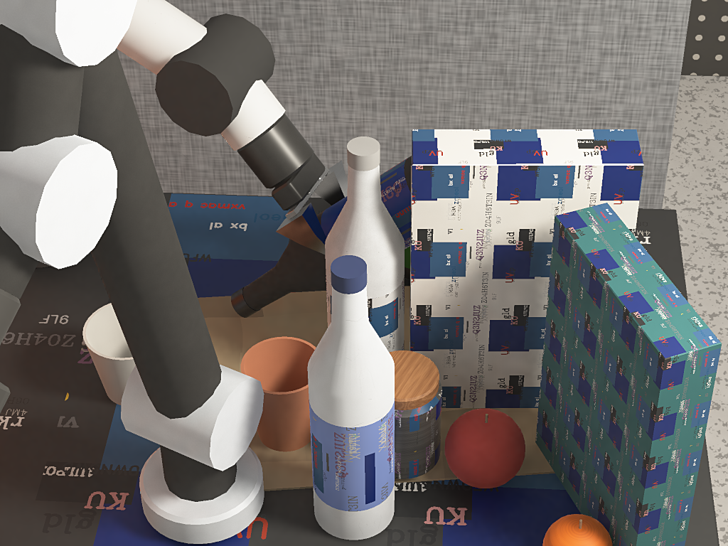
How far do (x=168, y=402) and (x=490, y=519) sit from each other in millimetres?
336

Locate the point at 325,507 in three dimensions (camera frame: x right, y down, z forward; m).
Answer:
(-0.035, 0.216, 1.470)

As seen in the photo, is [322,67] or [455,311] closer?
[455,311]

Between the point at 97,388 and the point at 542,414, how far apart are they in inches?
18.07

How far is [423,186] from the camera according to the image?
56.30 inches

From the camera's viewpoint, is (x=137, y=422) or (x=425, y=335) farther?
(x=425, y=335)

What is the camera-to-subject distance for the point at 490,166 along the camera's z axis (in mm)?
1414

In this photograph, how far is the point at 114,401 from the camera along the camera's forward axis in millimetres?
1626

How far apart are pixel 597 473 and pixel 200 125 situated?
51.0 cm

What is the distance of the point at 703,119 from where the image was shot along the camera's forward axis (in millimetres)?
3376

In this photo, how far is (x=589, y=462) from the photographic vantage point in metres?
1.453

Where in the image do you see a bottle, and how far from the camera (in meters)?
(352, 414), 1.376 meters

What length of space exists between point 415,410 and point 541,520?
16.1 cm

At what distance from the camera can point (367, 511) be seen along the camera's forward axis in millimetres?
1462

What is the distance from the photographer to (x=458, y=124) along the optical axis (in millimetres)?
2007

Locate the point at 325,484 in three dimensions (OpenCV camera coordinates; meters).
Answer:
(-0.035, 0.192, 1.448)

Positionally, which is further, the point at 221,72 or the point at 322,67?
the point at 322,67

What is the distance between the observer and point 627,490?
54.51 inches
